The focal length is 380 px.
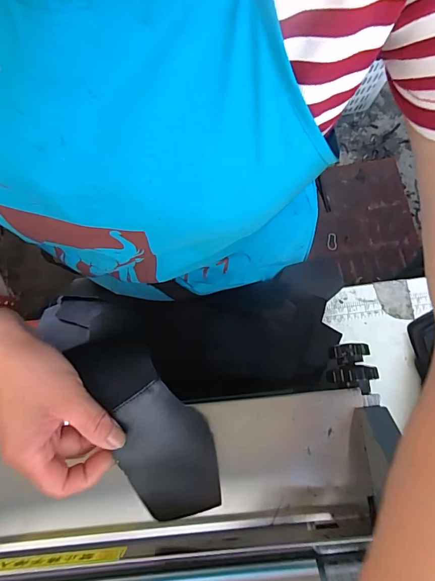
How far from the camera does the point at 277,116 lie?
6.42 inches

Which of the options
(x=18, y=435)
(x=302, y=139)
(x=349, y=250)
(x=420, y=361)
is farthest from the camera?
(x=349, y=250)

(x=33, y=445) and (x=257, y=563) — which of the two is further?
(x=257, y=563)

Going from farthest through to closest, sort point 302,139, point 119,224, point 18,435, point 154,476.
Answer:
point 154,476 > point 18,435 > point 119,224 > point 302,139

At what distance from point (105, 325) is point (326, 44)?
0.367 metres

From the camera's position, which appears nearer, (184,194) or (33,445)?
(184,194)

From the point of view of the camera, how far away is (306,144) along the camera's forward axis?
17.6cm

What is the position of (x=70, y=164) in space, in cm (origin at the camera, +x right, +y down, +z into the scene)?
(-6.9, -5.9, 17.8)

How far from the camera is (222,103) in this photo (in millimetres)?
160

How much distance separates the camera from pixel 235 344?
1.427ft

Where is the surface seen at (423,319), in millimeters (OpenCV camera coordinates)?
(288, 40, 528)

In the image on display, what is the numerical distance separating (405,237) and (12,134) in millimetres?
1390

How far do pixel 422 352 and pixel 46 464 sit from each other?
473 mm

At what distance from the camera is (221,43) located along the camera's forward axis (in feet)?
0.464

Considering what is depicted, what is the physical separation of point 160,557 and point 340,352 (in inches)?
9.27

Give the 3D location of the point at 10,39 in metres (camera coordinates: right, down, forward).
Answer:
(-0.073, -0.089, 0.134)

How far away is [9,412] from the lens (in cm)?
25.0

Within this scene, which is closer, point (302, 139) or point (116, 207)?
point (302, 139)

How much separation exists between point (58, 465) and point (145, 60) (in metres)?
0.255

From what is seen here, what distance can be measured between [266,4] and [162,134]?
64 mm

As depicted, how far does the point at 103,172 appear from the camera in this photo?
182 millimetres

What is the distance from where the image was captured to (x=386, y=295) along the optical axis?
0.549m

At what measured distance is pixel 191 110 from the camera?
161mm
